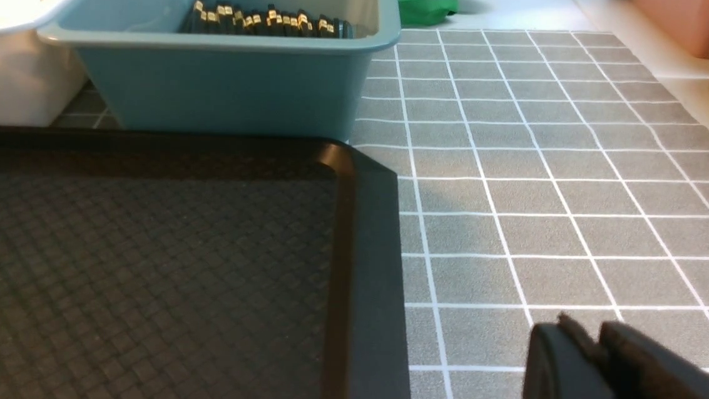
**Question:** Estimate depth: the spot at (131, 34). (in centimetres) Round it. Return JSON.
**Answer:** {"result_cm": 37}

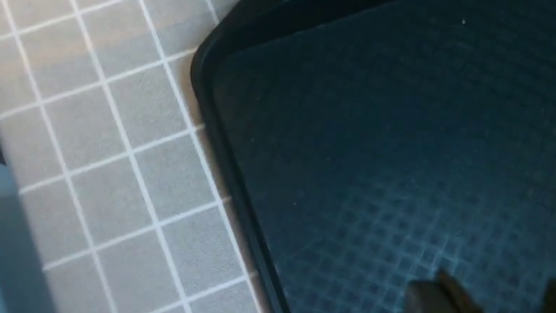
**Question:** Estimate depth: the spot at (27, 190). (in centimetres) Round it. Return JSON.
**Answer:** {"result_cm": 38}

